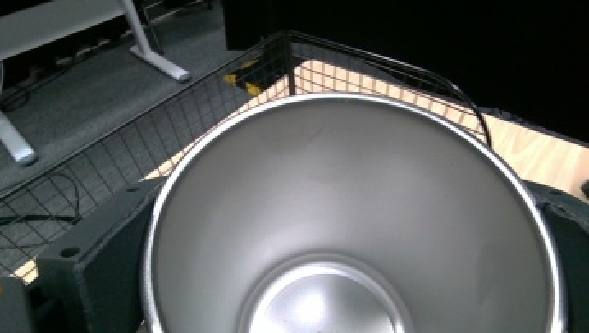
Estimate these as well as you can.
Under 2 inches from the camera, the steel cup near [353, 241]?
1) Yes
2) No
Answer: 2) No
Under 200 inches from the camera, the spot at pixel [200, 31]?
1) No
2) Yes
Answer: 2) Yes
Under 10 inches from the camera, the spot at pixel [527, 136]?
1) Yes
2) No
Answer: 2) No
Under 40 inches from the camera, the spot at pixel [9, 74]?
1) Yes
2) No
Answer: 2) No
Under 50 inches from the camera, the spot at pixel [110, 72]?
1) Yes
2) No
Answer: 2) No
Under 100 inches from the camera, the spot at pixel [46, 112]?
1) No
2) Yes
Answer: 2) Yes
